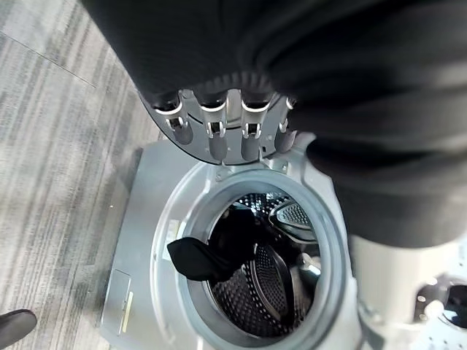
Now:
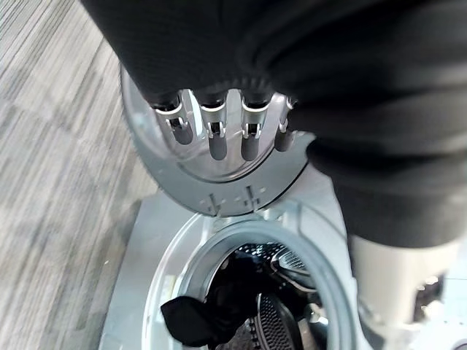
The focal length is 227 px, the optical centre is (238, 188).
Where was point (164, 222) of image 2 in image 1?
[167, 170]
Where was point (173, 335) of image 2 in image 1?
[178, 270]
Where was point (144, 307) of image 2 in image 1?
[151, 247]
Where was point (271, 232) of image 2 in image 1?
[275, 181]
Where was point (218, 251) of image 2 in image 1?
[221, 199]
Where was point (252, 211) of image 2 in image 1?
[258, 160]
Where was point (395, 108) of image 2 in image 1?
on the gripper
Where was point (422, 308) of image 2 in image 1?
on the gripper
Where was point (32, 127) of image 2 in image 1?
[25, 60]
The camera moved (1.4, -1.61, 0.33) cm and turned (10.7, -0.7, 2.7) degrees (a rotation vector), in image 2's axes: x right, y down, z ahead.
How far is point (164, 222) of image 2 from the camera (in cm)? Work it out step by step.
In image 1: (167, 170)
Lens distortion: small
Corrected for the turn = (167, 170) rotated by (-10.7, 0.7, -2.7) degrees = (170, 216)
Disparity in x = 170 − 164 = 6 px, too small to triangulate
Depth by eye ≈ 55.8 cm
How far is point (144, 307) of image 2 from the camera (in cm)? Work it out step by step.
In image 1: (151, 247)
Lens distortion: small
Corrected for the turn = (151, 247) rotated by (-10.7, 0.7, -2.7) degrees = (152, 299)
Disparity in x = 152 − 144 = 8 px, too small to triangulate
Depth by eye ≈ 49.2 cm
